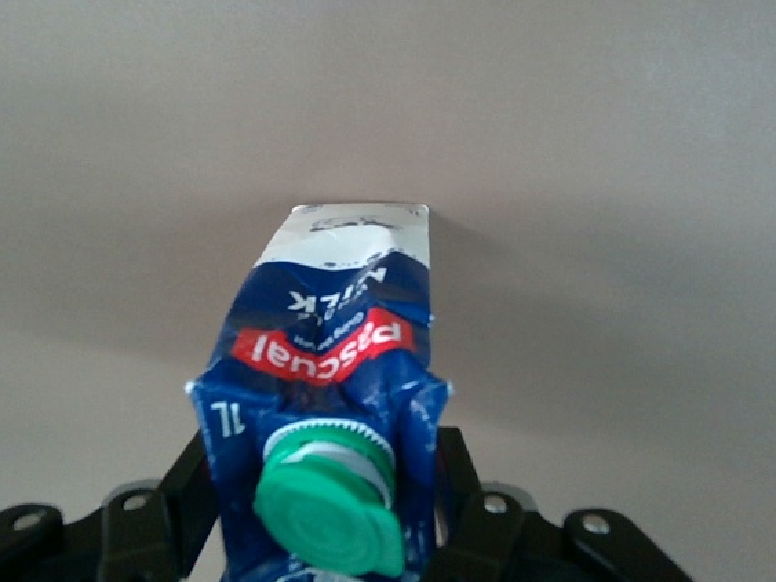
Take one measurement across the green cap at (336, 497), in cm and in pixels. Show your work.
Actual size: about 3.1 cm
Opposite edges: (255, 497), (393, 497)
Size in pixels = 393 - 255 = 138 px
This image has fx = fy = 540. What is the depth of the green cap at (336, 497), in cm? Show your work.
Distance from the camera = focal length * actual size / size in pixels = 540 * 3.1 / 138 = 12.1 cm
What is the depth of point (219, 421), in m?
0.123
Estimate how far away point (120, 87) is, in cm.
28.1
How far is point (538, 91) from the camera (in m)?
0.273
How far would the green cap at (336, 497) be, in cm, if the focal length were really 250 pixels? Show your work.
Distance from the camera = focal length * actual size / size in pixels = 250 * 3.1 / 138 = 5.6 cm
